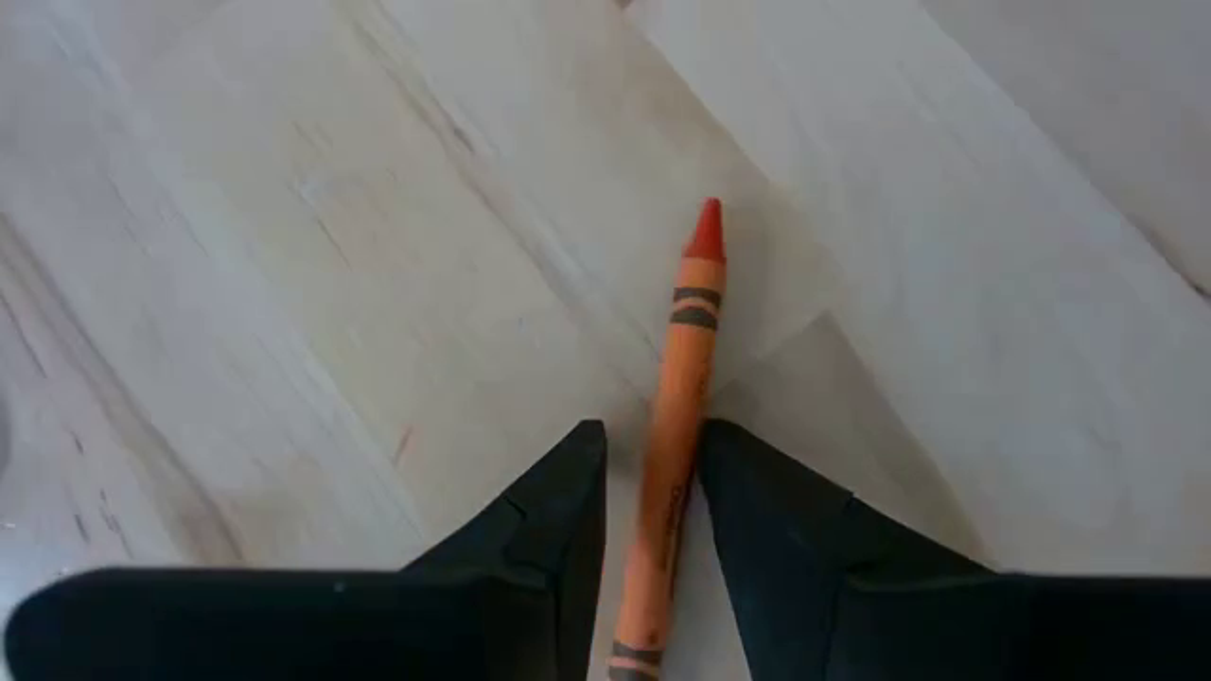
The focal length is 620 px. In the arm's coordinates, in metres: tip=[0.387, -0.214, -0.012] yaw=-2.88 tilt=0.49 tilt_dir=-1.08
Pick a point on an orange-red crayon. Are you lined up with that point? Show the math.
Orange-red crayon: at (676, 360)
Spot straight below the gripper: (666, 452)
Offset right in the image: about 0.002 m
Offset up in the image: about 0.015 m
Image right, in the arm's axes = (cos(yaw), sin(yaw)) = (cos(-2.88), sin(-2.88)) = (-0.966, -0.259)
Image up, in the arm's axes = (-sin(yaw), cos(yaw)) = (0.259, -0.966)
Move = offset right * image right + offset up * image up = 0.002 * (-0.966, -0.259) + 0.015 * (0.259, -0.966) = (0.002, -0.015) m
New position = tip + move = (0.387, -0.214) + (0.002, -0.015) = (0.389, -0.229) m
Distance to move = sqrt(0.002^2 + (-0.015)^2) = 0.015 m
Lined up (within 0.02 m)? 0.015 < 0.02, so yes
